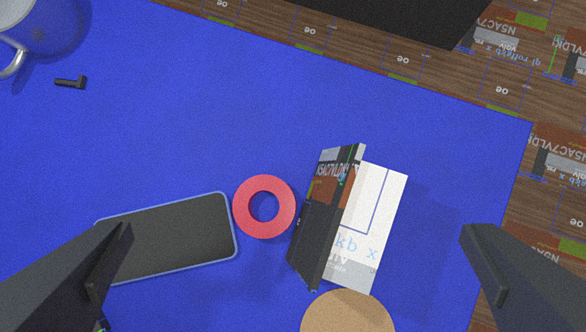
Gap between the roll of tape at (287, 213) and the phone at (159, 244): 6 millimetres
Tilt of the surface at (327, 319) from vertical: 90°
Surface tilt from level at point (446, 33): 90°
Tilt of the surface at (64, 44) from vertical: 8°
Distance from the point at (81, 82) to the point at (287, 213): 272 millimetres
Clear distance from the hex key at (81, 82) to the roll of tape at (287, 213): 212 millimetres
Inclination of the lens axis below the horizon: 82°
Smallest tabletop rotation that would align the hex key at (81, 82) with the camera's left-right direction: 9°
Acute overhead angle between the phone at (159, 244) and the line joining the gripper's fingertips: 13°
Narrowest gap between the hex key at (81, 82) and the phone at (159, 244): 146 millimetres
